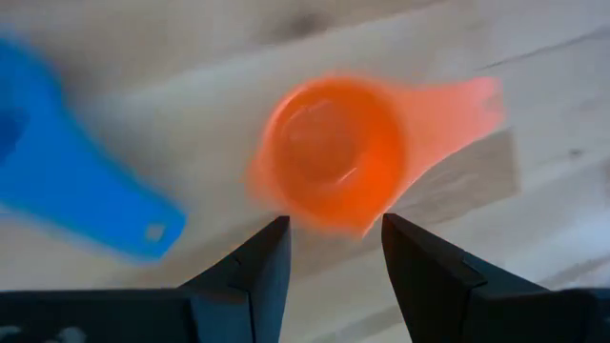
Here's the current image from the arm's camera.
1. A vertical partition drawn in the image halfway between the orange-red measuring cup at (328, 151) and the blue measuring cup at (66, 181) splits the picture in two. Which part holds the blue measuring cup at (66, 181): right or left?
left
2. To centre the blue measuring cup at (66, 181) in a zoomed-in view, which direction should the image itself be dragged, right or left?
right
